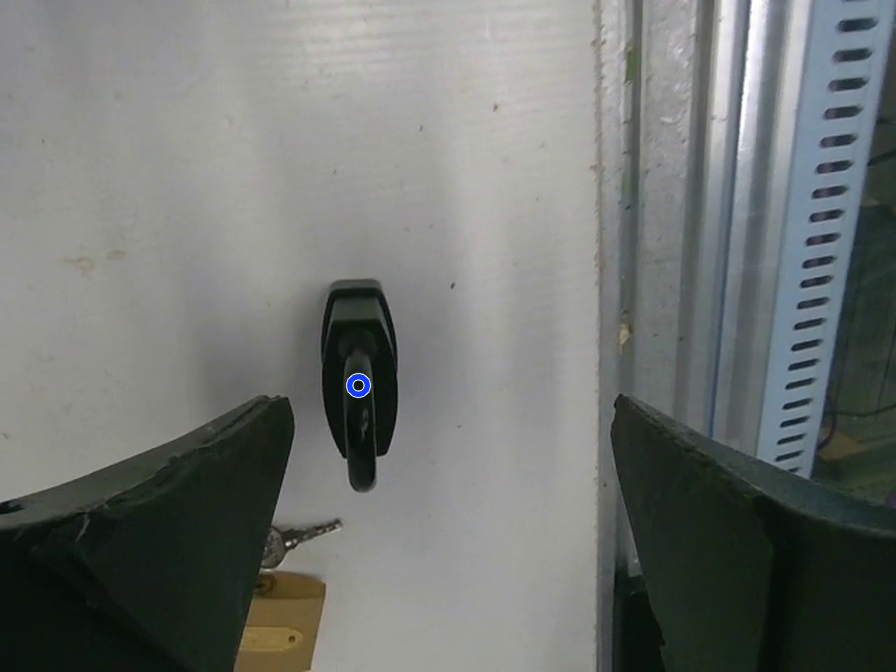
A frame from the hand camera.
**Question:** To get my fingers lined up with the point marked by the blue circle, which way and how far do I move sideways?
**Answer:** left by 2.6 centimetres

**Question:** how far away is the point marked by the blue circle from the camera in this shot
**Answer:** 15.7 centimetres

